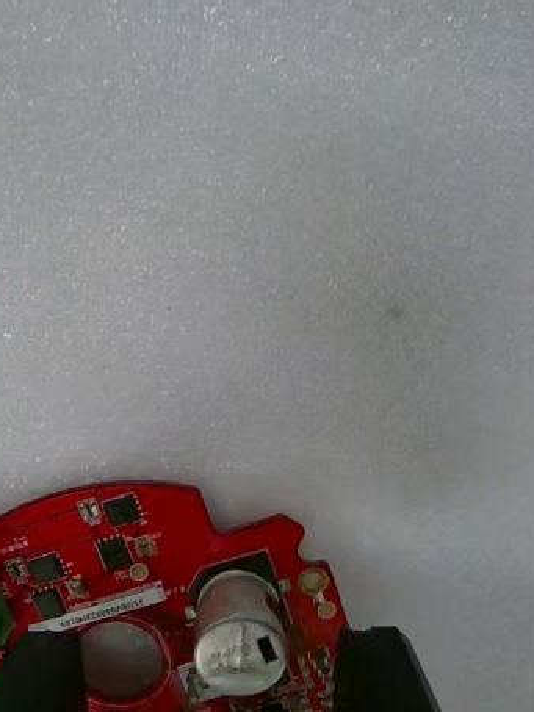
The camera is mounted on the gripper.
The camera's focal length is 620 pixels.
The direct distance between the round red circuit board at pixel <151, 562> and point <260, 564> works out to 2 centimeters.
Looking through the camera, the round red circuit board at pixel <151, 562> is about 12 centimeters away.
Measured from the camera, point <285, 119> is 10 centimeters away.
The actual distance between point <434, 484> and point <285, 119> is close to 8 centimeters.
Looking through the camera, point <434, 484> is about 13 centimeters away.
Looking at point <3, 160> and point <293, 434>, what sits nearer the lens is point <3, 160>.
